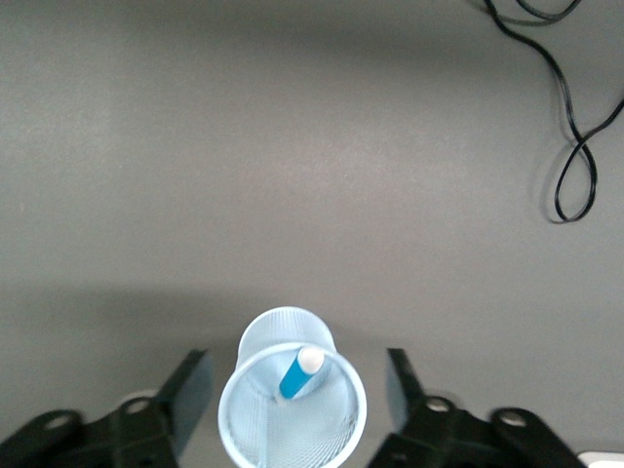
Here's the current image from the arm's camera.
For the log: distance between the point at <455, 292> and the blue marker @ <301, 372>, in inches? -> Just about 7.3 inches.
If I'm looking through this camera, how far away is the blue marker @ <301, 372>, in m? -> Somewhere near 0.202 metres.
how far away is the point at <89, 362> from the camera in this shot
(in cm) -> 30.1 centimetres.
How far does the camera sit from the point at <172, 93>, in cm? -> It's 29.9 centimetres away.
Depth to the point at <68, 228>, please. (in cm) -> Roughly 29.5 centimetres from the viewpoint.
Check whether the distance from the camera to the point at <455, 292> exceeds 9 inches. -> yes
